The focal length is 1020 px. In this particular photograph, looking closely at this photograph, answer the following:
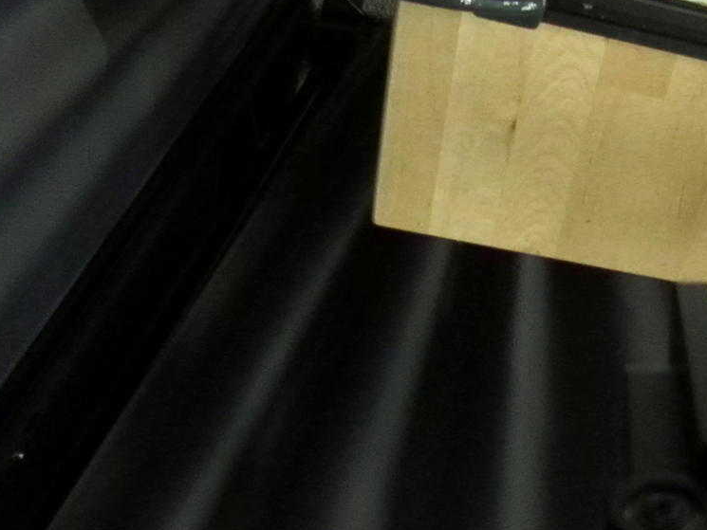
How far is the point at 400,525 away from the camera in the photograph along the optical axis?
0.671m

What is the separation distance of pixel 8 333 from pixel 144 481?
12.9cm

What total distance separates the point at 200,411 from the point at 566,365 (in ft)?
0.921

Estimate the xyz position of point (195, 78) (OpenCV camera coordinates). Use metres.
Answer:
(-0.140, -0.171, 1.009)

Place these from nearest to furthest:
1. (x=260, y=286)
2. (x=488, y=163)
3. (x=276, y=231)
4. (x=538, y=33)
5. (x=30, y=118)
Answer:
(x=538, y=33) < (x=488, y=163) < (x=30, y=118) < (x=260, y=286) < (x=276, y=231)

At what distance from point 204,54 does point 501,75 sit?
1.772 feet

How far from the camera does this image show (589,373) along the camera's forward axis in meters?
0.800

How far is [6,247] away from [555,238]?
32.9cm

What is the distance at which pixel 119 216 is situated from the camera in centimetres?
92.3

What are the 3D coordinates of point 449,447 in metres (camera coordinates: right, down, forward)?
(0.068, 0.132, 0.731)

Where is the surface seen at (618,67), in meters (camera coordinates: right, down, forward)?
(0.130, -0.098, 0.499)

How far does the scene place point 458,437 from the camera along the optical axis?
0.739m

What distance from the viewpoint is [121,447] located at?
0.732m

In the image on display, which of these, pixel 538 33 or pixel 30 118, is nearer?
pixel 538 33

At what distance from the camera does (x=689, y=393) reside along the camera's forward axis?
0.112 m

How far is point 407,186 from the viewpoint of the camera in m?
0.558

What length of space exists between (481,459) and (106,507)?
247 mm

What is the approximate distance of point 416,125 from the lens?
539 millimetres

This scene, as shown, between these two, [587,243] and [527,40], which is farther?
[587,243]

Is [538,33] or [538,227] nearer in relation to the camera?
[538,33]

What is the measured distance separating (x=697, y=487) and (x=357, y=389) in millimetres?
685

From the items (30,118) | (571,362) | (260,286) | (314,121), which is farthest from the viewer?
(314,121)

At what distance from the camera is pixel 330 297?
881 mm
